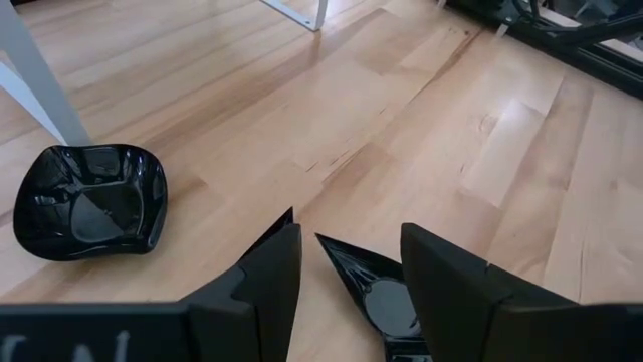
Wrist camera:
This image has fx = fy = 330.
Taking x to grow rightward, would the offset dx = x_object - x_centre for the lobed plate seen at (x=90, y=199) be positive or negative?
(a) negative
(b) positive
a
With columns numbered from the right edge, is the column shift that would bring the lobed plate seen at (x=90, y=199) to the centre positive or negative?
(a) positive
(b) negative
b
